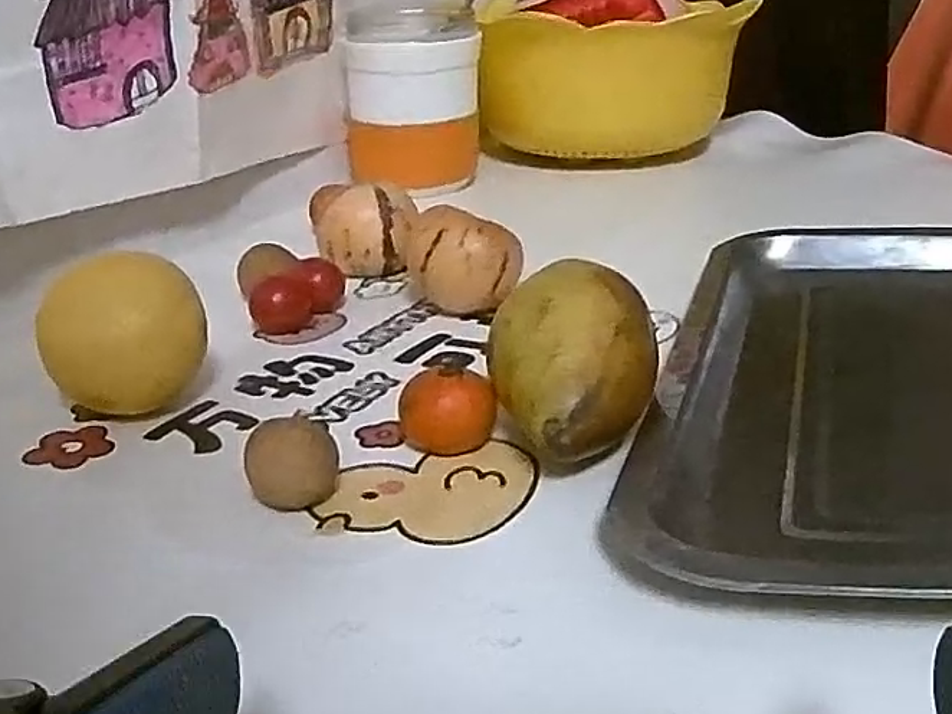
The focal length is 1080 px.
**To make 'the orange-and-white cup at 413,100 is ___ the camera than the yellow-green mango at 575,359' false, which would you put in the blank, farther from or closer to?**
closer to

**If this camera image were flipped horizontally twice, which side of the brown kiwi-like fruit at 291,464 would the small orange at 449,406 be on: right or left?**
right

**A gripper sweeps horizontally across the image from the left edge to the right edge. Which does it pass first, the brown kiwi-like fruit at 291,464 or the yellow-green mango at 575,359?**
the brown kiwi-like fruit

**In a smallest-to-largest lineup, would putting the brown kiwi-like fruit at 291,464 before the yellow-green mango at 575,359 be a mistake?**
no

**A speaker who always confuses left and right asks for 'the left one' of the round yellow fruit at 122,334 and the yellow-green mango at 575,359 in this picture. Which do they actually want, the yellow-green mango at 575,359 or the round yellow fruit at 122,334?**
the yellow-green mango

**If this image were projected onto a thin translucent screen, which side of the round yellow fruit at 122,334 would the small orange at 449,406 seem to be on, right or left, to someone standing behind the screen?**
left

